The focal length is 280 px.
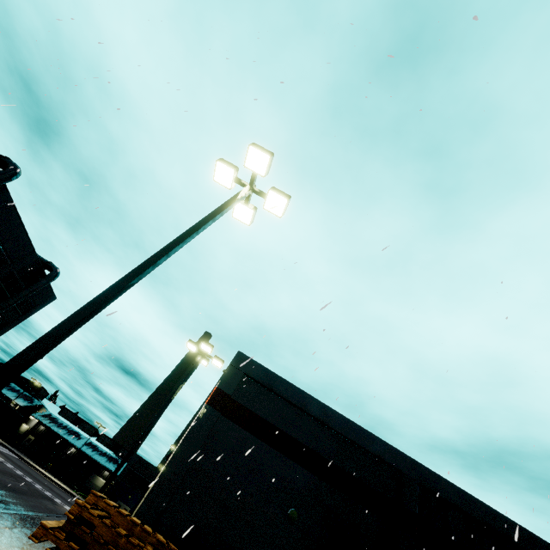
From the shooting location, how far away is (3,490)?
765 inches

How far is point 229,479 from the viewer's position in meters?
12.6

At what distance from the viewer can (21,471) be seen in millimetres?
33531

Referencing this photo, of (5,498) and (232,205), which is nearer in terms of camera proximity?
(232,205)

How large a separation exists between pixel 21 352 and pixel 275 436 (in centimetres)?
1341

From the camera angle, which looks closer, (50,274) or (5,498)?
(5,498)

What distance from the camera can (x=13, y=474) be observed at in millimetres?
27844

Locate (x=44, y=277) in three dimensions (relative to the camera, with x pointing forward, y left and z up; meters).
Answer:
(32.25, 27.06, -0.25)

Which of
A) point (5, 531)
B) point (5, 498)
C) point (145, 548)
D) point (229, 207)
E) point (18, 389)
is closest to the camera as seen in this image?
point (145, 548)

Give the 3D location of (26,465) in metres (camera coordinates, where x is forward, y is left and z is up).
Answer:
(43.09, 38.99, -29.83)

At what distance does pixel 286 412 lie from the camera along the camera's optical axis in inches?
602

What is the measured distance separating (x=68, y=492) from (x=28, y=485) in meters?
24.4

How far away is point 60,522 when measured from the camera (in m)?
5.52

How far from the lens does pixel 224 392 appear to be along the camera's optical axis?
1479 cm

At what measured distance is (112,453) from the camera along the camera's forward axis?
66375mm

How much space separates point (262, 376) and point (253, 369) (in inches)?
26.1

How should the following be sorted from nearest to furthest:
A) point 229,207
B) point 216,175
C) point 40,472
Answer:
point 229,207, point 216,175, point 40,472

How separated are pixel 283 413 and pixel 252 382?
2.37 metres

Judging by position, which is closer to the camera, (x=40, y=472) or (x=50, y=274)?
(x=50, y=274)

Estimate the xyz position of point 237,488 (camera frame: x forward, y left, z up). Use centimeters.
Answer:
(1246, 169, -968)

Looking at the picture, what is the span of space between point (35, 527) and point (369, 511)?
703 inches

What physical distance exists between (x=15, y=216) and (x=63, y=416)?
2578 inches

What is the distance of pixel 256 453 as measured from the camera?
13586 mm
